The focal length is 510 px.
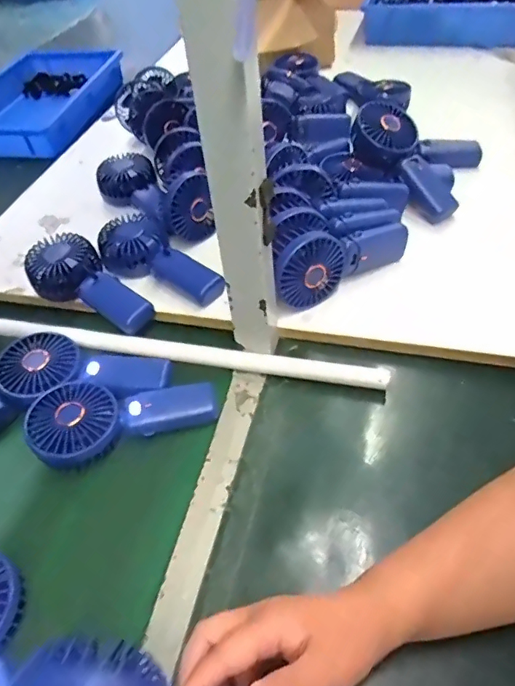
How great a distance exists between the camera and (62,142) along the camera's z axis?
36.88 inches

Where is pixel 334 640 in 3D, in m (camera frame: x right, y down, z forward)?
(0.047, 0.183, 0.310)

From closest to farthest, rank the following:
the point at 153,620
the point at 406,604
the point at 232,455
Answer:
the point at 406,604 → the point at 153,620 → the point at 232,455

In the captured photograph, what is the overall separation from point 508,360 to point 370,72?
78.6 centimetres

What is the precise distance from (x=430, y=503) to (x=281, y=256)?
27.8 centimetres

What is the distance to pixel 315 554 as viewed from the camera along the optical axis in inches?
16.66

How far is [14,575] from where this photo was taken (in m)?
0.402

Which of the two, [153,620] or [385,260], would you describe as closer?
[153,620]

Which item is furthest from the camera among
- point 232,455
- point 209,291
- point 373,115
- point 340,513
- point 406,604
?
point 373,115

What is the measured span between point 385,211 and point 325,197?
0.075 m

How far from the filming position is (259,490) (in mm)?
456

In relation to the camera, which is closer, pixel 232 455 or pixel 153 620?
pixel 153 620

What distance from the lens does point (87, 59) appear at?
3.594 ft

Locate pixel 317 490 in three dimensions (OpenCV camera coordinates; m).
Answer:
(0.054, 0.133, 0.459)

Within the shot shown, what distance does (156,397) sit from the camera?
1.697 ft

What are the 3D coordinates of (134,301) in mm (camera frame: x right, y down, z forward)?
(-140, -47, 578)

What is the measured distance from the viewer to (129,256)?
2.018 ft

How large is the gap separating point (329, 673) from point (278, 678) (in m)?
0.032

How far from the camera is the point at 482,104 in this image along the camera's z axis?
3.325 ft

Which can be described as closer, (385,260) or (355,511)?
(355,511)

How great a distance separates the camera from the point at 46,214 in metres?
0.751

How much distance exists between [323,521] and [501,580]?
14.9cm

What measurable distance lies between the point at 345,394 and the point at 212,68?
1.070 ft
